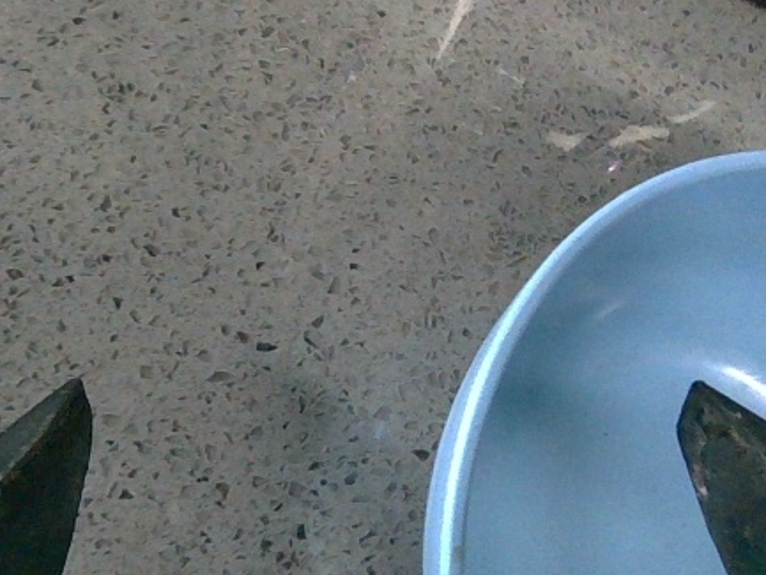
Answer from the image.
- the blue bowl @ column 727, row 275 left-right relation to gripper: Right
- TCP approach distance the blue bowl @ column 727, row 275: 4 cm
